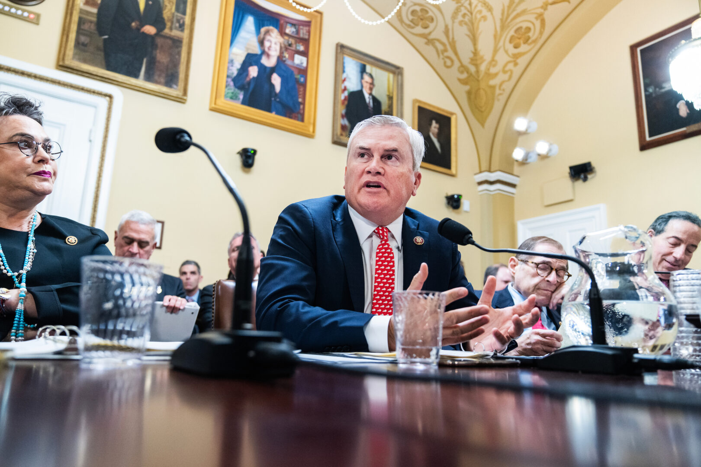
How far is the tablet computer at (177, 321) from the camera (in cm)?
212.7
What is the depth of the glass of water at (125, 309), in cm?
66.0
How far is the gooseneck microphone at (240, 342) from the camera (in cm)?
54.4
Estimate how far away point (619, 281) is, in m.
1.033
